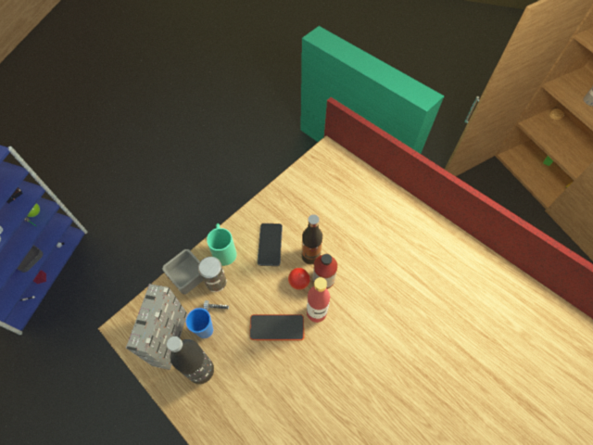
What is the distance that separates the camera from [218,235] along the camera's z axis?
4.228ft

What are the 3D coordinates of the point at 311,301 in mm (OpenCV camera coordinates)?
(39, 208, 1111)

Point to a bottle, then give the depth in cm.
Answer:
(325, 269), 118.2 cm

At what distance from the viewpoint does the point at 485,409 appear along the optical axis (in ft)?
3.690

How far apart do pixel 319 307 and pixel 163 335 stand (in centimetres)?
41.0

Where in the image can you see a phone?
(276, 327)

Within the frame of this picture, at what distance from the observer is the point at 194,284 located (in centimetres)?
126.5

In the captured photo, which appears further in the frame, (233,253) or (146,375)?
(233,253)

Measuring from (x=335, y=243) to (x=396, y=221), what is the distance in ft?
0.704

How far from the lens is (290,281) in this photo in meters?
1.248

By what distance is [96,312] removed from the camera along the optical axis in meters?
2.156

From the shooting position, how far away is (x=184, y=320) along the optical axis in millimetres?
1225

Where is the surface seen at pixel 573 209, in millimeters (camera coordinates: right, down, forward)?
(1431, -64, 2297)

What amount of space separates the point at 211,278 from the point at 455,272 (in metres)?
0.731

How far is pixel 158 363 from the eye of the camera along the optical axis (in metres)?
1.098

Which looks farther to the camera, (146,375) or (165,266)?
(165,266)

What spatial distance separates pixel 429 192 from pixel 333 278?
0.437 metres

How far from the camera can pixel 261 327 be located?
121.5 cm

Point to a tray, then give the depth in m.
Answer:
(183, 272), 1.305 m
